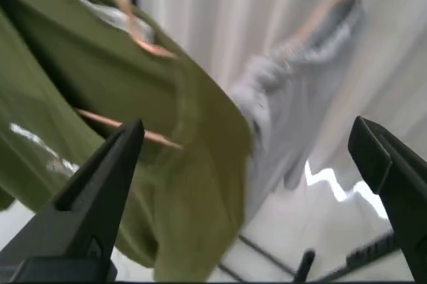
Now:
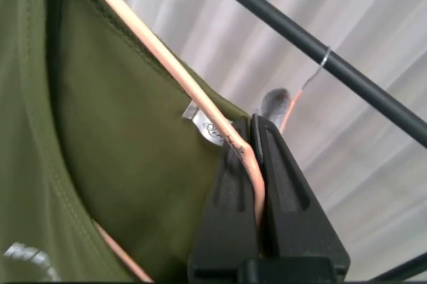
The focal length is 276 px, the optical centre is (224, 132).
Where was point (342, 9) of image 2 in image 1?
out of view
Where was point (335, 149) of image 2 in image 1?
[417, 52]
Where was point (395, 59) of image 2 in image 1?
out of view
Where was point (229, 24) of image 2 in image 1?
out of view
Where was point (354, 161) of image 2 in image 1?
out of view
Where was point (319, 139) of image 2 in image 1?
[394, 45]
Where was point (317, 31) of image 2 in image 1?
out of view
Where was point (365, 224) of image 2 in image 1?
out of view
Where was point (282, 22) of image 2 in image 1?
out of view
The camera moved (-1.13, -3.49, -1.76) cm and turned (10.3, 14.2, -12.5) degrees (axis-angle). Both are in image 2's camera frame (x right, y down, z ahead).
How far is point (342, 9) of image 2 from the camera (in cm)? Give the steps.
In image 1: out of view, so can't triangulate
Depth ≈ 83.8 cm
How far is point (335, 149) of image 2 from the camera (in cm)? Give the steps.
In image 1: (417, 52)
Lens distortion: small
With the camera's turn undone = (417, 52) rotated by (-10.3, -14.2, 12.5) degrees = (332, 140)
Disparity in y = 140 − 149 = -9 px, too small to triangulate
Depth ≈ 103.7 cm
